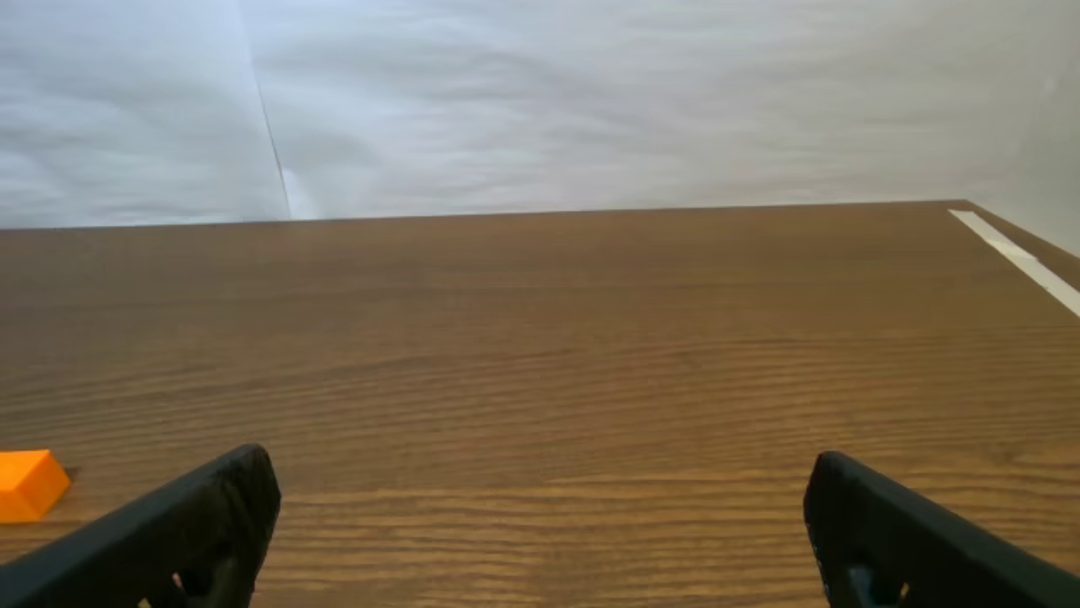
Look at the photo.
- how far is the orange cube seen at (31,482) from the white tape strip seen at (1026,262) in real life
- 773 millimetres
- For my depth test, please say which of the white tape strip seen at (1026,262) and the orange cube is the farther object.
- The white tape strip
